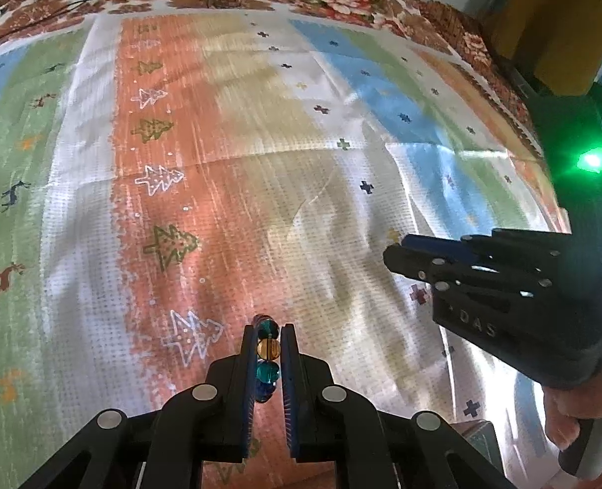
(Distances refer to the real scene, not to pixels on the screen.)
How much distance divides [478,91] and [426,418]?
87.9cm

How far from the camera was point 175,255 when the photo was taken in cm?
20.4

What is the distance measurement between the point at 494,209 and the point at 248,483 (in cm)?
41.8

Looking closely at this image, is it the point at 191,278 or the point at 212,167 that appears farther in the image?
the point at 212,167

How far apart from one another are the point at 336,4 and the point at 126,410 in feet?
2.907

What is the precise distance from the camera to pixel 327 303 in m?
0.222

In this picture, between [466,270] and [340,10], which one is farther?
[340,10]

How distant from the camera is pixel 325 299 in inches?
8.79

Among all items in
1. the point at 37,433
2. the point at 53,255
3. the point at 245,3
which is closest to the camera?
the point at 37,433

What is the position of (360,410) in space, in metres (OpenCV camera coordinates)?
(0.016, 0.041, 0.068)

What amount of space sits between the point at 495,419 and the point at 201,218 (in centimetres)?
31.2

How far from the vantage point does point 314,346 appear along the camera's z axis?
0.661 feet

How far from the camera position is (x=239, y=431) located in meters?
0.062

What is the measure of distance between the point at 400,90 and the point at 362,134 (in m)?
0.194

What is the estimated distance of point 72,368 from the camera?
140mm

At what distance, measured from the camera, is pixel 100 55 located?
0.297 metres

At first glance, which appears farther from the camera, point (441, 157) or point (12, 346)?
point (441, 157)

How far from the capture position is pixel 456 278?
0.134 meters

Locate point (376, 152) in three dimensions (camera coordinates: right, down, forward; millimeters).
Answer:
(86, -102, 323)

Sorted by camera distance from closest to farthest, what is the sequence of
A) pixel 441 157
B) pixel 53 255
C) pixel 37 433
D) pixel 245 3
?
pixel 37 433, pixel 53 255, pixel 441 157, pixel 245 3

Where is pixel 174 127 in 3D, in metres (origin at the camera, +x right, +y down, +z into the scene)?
(-0.121, -0.117, 0.266)

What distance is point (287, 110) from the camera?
0.318m

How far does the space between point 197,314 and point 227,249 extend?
2.13 inches
